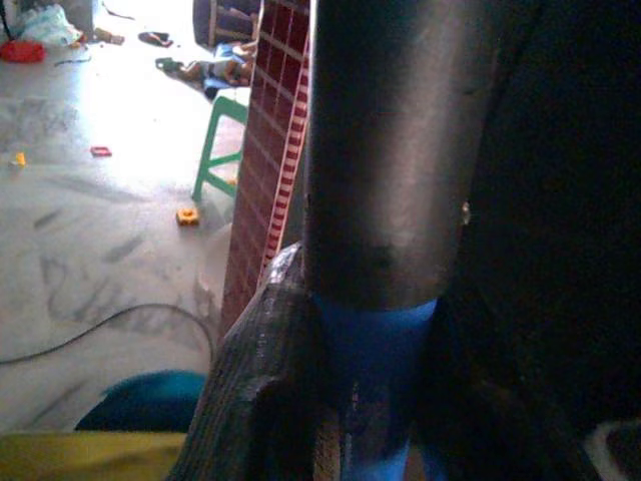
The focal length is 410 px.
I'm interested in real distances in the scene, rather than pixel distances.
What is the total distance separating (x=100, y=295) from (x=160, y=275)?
0.166m

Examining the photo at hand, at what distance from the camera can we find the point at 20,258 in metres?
1.138

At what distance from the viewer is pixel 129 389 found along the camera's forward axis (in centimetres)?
66.5

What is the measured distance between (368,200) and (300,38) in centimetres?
49.1

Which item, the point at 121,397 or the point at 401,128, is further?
the point at 121,397

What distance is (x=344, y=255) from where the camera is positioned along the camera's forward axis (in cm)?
6.0

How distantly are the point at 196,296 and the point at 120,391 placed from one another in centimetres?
48.2

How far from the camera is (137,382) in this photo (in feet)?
2.219

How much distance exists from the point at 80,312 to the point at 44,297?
0.108m

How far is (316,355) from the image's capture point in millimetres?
62

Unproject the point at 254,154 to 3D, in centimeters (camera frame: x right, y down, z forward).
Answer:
(-9.7, -11.9, 62.1)

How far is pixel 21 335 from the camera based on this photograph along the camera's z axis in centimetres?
94.9

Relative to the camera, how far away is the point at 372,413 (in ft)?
0.237

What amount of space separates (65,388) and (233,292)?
17.52 inches

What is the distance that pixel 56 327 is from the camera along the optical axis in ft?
3.231

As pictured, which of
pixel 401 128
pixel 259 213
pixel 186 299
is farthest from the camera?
pixel 186 299

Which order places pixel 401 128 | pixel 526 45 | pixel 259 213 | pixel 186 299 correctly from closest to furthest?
pixel 401 128 < pixel 526 45 < pixel 259 213 < pixel 186 299

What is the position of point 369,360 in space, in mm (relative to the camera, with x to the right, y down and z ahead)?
(8, 21, 66)

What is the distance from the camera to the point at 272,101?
0.554 metres

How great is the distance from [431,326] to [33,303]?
1.220 metres

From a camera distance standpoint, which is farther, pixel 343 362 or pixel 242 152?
pixel 242 152

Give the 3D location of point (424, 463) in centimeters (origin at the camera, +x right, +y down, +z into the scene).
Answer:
(1.7, 3.8, 6.6)

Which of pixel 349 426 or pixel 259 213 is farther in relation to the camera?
pixel 259 213
